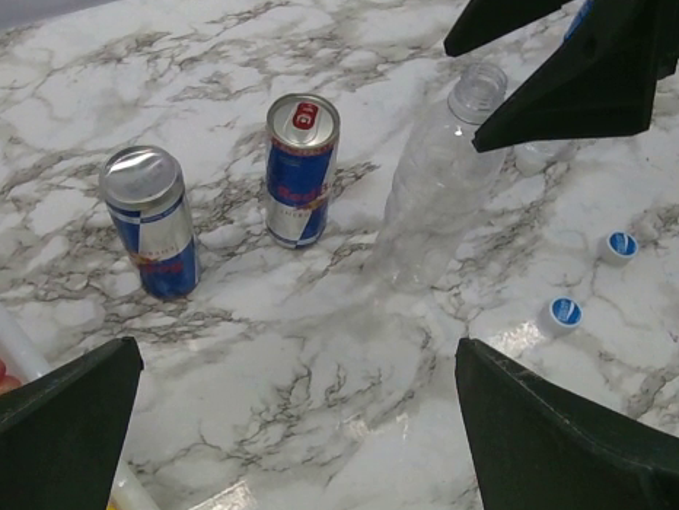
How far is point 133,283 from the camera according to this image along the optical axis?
1.527ft

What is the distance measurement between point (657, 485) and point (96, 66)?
636mm

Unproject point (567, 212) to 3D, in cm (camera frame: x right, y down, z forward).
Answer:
(21.7, -4.1, 55.3)

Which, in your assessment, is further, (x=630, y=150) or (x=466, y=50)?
(x=630, y=150)

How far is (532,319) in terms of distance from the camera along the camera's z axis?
49.0 cm

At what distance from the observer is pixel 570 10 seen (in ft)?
2.35

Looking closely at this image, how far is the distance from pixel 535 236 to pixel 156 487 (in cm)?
38.6

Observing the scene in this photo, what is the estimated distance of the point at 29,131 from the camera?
0.53 m

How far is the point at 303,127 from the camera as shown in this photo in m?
0.40

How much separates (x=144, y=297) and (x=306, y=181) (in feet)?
0.55

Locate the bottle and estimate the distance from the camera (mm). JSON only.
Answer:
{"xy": [439, 194], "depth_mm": 370}

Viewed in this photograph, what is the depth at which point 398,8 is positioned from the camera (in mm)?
682

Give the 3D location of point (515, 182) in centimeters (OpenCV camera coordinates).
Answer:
(17.1, -7.0, 56.5)

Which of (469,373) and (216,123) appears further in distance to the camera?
(216,123)

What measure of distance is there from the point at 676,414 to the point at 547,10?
1.106 feet

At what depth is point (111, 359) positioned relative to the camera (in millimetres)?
130

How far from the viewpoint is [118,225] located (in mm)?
369
